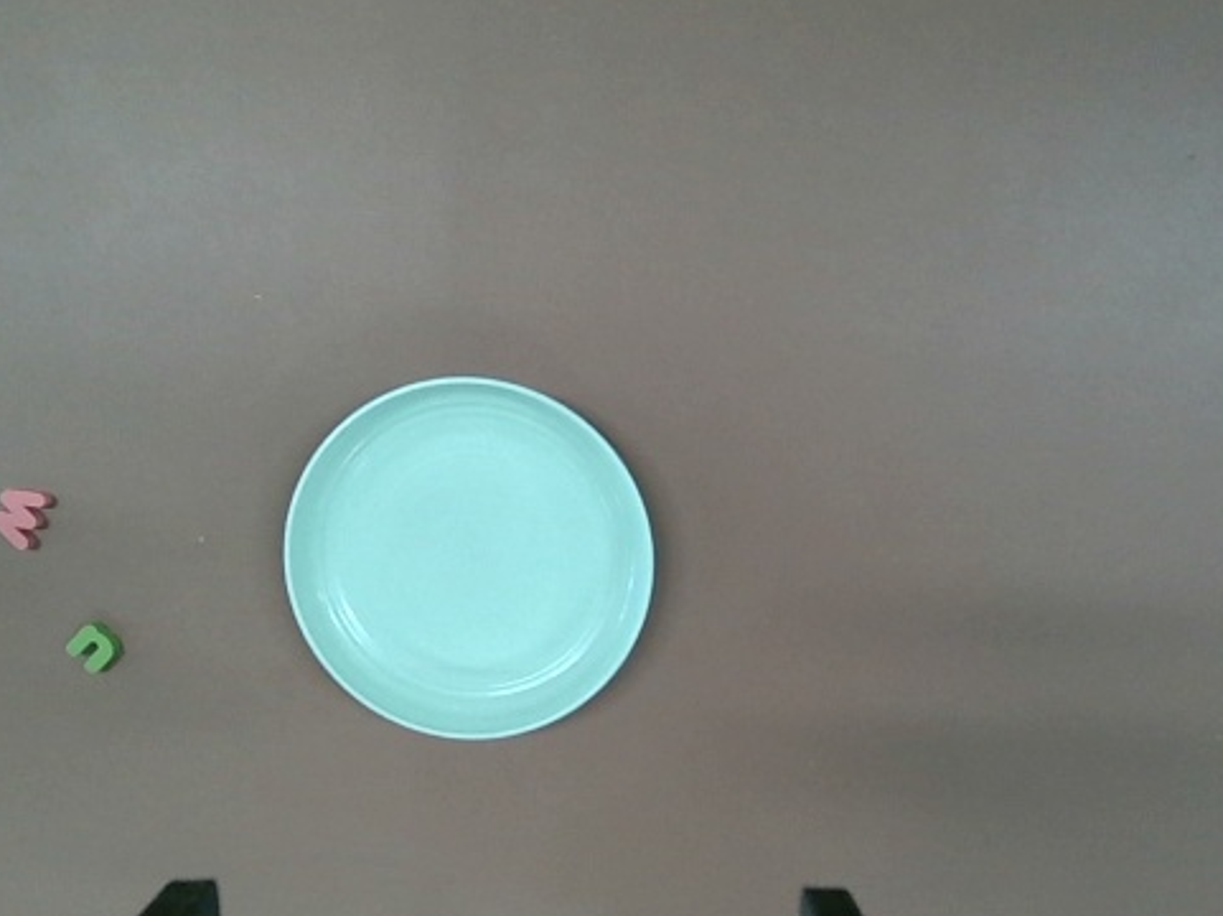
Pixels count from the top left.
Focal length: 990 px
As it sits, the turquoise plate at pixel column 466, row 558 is 20 mm tall.
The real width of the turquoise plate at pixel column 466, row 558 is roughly 197 mm.
